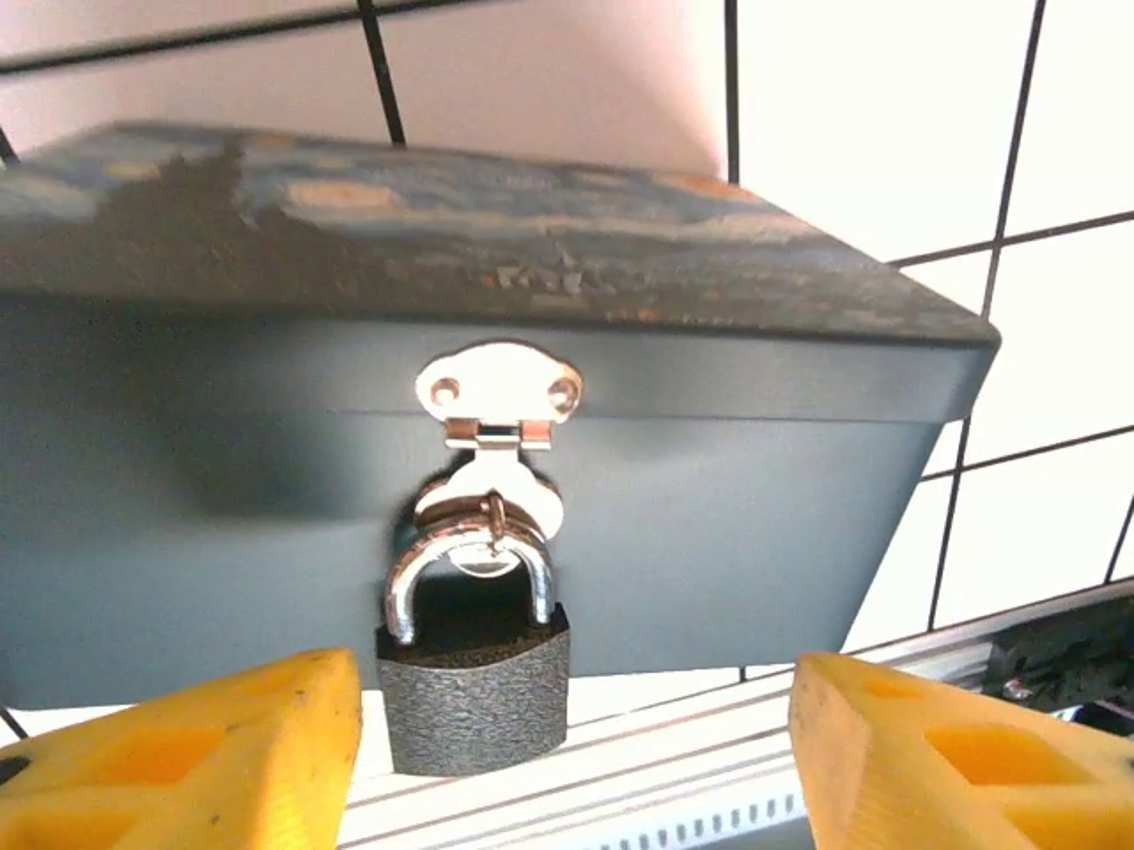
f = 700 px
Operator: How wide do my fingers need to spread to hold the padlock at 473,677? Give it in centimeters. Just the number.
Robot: 3.1
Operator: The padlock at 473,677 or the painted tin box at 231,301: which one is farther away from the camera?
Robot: padlock
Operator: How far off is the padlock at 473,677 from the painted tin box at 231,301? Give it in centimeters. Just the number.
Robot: 6.6
